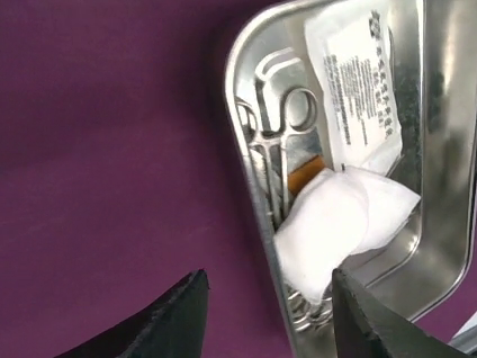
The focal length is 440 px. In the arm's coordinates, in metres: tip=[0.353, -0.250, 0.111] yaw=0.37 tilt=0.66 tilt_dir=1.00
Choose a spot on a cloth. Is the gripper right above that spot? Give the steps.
Cloth: pixel (75, 131)
Spot straight below the gripper: (177, 177)
Offset right in the picture ≈ -0.041 m
Offset up in the picture ≈ 0.032 m
Picture right, in the arm's axes = (cos(yaw), sin(yaw)) = (cos(0.37), sin(0.37)) = (0.932, 0.362)
Picture up, in the arm's axes = (-sin(yaw), cos(yaw)) = (-0.362, 0.932)
Move = offset right × picture right + offset up × picture up = -0.041 × (0.932, 0.362) + 0.032 × (-0.362, 0.932) = (-0.050, 0.015) m
Target = tip + move = (0.353, -0.250) + (-0.050, 0.015) = (0.303, -0.235) m
Length of the move = √((-0.050)² + 0.015²) = 0.052 m
Lined up (within 0.02 m)? 0.052 ≥ 0.02, so no
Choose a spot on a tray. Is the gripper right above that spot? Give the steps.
Tray: pixel (457, 131)
Spot straight below the gripper: (177, 177)
Offset right in the picture ≈ 0.188 m
Offset up in the picture ≈ -0.001 m
Picture right, in the arm's axes = (cos(yaw), sin(yaw)) = (cos(0.37), sin(0.37)) = (0.932, 0.362)
Picture up, in the arm's axes = (-sin(yaw), cos(yaw)) = (-0.362, 0.932)
Move = offset right × picture right + offset up × picture up = 0.188 × (0.932, 0.362) + (-0.001) × (-0.362, 0.932) = (0.176, 0.067) m
Target = tip + move = (0.353, -0.250) + (0.176, 0.067) = (0.529, -0.183) m
Length of the move = √(0.176² + 0.067²) = 0.188 m
Lined up (within 0.02 m)? 0.188 ≥ 0.02, so no
